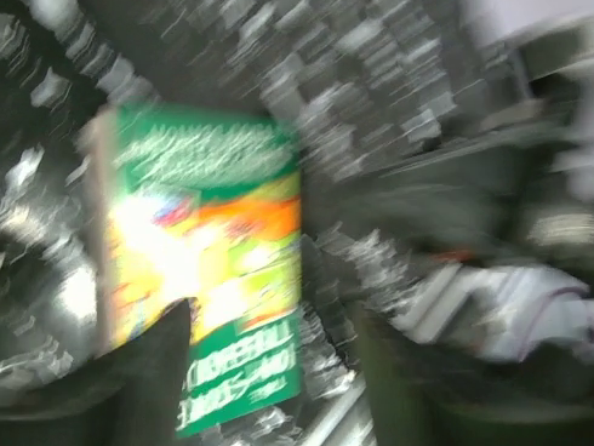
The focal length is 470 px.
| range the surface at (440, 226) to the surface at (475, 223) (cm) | 1.7 |
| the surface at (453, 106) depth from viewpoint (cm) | 47.9 |
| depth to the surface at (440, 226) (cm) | 21.9 |
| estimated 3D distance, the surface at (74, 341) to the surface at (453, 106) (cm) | 40.0 |
